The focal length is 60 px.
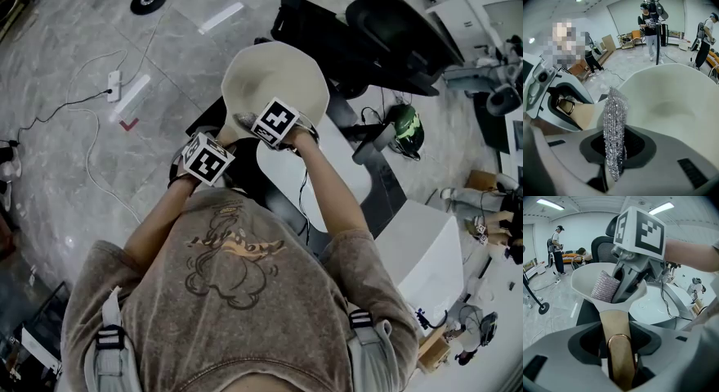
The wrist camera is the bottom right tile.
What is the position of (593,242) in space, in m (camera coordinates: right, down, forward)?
(-0.152, -0.299, 0.244)

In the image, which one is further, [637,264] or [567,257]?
[567,257]

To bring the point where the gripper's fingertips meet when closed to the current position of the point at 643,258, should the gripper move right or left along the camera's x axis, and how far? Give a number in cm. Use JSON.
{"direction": "right", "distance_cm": 3.8}

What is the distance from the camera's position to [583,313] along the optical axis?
17.3 centimetres

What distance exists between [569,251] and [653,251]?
406.8 cm

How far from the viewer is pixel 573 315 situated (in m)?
0.777

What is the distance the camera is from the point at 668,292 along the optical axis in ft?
1.548

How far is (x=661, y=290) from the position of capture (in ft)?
1.595

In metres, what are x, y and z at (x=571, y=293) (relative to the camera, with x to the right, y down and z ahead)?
(-1.123, -0.002, 1.055)

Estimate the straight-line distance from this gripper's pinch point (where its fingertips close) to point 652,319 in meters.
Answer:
0.214

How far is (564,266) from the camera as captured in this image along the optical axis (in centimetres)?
184.0

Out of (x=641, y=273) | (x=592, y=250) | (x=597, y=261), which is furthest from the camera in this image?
(x=597, y=261)

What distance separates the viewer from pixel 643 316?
0.821ft

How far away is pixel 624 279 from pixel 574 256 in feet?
11.168

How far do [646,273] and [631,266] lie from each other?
0.113 feet

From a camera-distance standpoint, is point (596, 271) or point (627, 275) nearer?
point (627, 275)

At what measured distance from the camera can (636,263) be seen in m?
0.092

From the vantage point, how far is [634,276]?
9.7 centimetres

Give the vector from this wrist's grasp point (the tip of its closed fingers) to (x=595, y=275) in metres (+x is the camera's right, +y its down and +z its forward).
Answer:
(-0.137, -0.159, 0.184)

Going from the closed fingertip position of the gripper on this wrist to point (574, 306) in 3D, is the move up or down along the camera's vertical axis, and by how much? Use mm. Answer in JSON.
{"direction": "down", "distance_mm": 193}

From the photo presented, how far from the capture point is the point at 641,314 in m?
0.252

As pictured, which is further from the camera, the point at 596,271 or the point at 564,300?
the point at 564,300

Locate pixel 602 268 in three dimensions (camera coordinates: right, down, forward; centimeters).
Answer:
(-10.6, -15.2, 31.3)

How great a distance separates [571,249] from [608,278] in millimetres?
3967

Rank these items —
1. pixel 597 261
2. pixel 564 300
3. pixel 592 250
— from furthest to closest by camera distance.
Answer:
pixel 564 300 > pixel 597 261 > pixel 592 250

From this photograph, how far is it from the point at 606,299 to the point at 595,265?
0.252 meters

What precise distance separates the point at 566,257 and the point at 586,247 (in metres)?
1.128
